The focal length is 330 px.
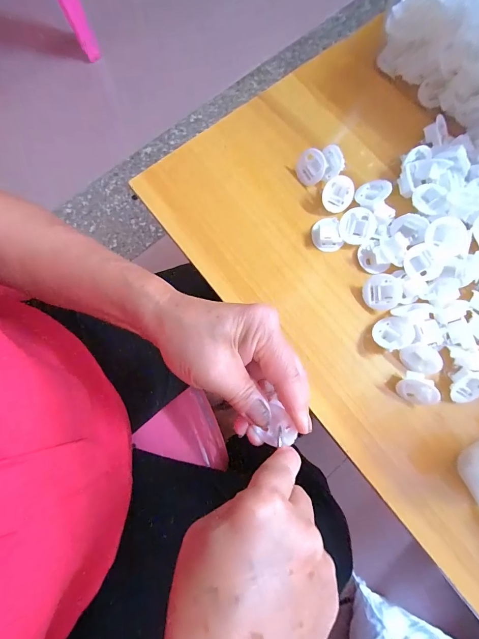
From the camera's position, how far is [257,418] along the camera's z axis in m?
0.216

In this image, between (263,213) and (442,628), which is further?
(442,628)

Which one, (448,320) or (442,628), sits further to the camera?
(442,628)

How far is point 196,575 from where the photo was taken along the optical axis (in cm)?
14.8

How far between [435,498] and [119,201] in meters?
0.888

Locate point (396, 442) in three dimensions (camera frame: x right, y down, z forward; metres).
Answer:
(0.139, 0.109, 0.294)

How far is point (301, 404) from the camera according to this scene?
0.208 metres

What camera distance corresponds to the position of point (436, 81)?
346mm

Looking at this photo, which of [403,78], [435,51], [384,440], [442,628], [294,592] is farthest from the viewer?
[442,628]

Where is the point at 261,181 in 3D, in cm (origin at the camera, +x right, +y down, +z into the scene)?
(2.3, -14.2, 34.1)

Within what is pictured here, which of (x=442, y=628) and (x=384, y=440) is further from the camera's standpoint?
(x=442, y=628)

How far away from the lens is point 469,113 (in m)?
0.330

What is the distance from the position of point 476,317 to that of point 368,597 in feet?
2.257

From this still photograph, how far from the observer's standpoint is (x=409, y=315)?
0.296 metres

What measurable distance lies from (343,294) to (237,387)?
0.165 meters

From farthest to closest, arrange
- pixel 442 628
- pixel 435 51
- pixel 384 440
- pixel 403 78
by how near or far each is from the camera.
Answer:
pixel 442 628 > pixel 403 78 > pixel 435 51 > pixel 384 440

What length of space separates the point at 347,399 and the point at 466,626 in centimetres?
75.1

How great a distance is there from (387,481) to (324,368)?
10.7 centimetres

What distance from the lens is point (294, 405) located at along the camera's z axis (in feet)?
0.678

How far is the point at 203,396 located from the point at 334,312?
23.4 centimetres

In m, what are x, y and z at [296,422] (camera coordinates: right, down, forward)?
(0.036, 0.065, 0.211)

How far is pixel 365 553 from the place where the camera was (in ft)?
2.417

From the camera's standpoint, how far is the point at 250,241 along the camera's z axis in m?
0.326
